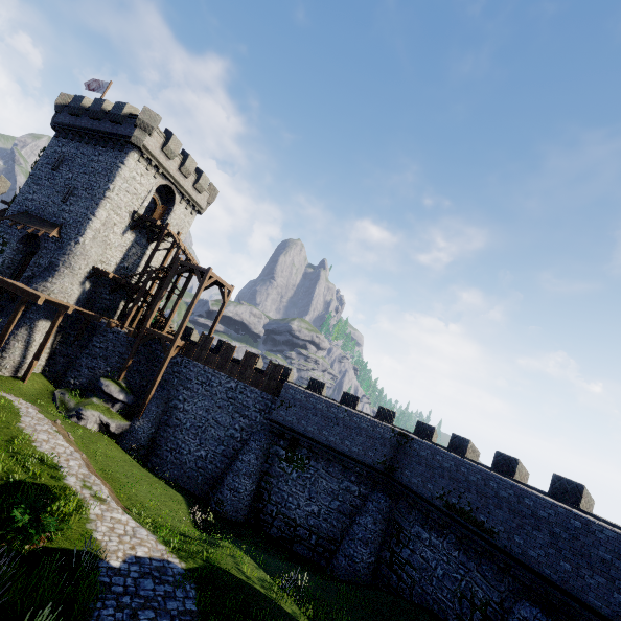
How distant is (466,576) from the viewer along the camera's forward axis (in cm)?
1453

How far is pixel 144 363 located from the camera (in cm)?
2558

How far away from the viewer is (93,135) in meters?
29.1

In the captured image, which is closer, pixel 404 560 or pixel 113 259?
pixel 404 560

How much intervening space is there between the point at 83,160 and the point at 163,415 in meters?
22.8

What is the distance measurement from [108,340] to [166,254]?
384 inches

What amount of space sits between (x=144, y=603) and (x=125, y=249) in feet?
91.1

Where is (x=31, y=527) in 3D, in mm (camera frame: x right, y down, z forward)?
(-7663, 5979, 9021)

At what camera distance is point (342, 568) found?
17.5 metres

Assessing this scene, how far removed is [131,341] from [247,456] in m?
12.9

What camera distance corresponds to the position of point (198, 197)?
1401 inches

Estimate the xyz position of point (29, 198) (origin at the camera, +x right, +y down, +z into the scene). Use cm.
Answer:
(-2435, -968, 2904)

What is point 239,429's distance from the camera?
74.6 ft

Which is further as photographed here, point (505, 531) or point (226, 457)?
point (226, 457)

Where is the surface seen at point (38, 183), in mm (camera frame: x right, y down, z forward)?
(-23855, -11059, 29354)

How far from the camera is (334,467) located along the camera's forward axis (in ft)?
67.9

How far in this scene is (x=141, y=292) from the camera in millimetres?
26973

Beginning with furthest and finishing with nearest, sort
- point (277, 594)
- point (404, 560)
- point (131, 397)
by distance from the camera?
point (131, 397), point (404, 560), point (277, 594)

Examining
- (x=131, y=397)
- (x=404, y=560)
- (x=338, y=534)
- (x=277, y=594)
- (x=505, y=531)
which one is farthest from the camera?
(x=131, y=397)

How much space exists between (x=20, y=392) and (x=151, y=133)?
2179 centimetres

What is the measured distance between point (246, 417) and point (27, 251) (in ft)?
78.3

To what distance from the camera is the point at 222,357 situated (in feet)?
80.5

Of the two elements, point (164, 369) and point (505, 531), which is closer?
point (505, 531)
